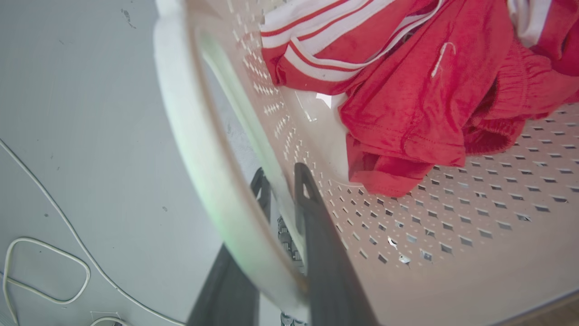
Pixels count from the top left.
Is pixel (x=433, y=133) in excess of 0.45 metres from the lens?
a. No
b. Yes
a. No
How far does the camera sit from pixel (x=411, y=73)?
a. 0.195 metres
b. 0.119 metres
a. 0.195 metres
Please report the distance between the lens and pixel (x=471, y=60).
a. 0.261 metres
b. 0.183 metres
b. 0.183 metres
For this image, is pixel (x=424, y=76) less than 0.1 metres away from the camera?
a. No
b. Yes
a. No
